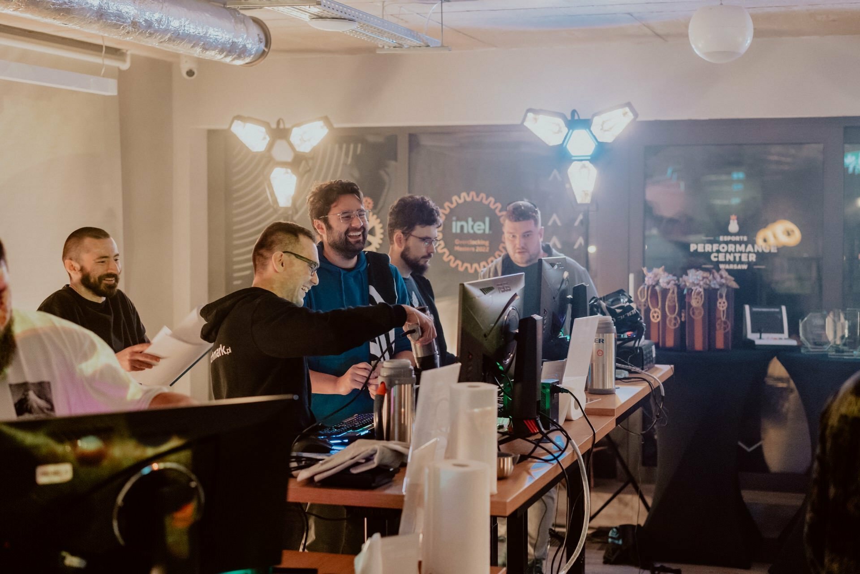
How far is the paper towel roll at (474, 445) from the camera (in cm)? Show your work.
Edges: (494, 384), (490, 493)
Actual size parallel to the image plane ≈ 24.4 cm
Size in pixels = √((494 − 490)² + (493 − 384)²) = 109 px
Focal length ≈ 870 px
Depth = focal length × actual size ÷ size in pixels = 870 × 24.4 ÷ 109 = 194.8 cm
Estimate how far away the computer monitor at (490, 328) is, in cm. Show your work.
Edges: (493, 277), (487, 382)
Actual size parallel to the image plane ≈ 30.8 cm
Size in pixels = √((493 − 487)² + (382 − 277)²) = 105 px
Depth = focal length × actual size ÷ size in pixels = 870 × 30.8 ÷ 105 = 255.2 cm
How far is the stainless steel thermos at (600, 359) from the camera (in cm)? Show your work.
Edges: (602, 316), (601, 394)
Actual size parallel to the image plane ≈ 30.7 cm
Size in pixels = √((602 − 601)² + (394 − 316)²) = 78 px
Depth = focal length × actual size ÷ size in pixels = 870 × 30.7 ÷ 78 = 342.4 cm
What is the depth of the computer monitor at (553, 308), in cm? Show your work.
Edges: (557, 257), (554, 360)
Actual size parallel to the image plane ≈ 38.7 cm
Size in pixels = √((557 − 554)² + (360 − 257)²) = 103 px
Depth = focal length × actual size ÷ size in pixels = 870 × 38.7 ÷ 103 = 326.9 cm
